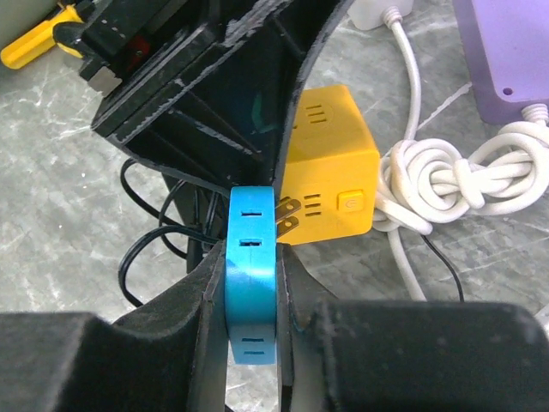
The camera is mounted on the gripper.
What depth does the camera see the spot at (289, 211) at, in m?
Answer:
0.175
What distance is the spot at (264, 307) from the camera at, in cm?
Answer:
11.6
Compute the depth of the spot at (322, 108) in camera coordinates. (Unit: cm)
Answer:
19.0
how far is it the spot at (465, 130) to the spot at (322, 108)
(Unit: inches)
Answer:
5.3
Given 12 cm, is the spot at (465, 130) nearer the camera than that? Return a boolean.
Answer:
False
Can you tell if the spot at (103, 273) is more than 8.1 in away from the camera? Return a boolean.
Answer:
True
